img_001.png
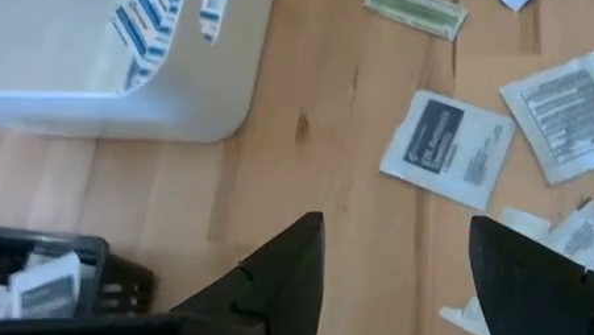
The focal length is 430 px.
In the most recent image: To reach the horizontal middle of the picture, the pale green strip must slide left.
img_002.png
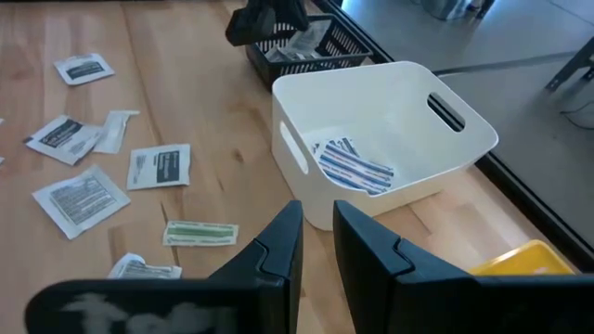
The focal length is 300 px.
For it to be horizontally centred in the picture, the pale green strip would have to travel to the right.
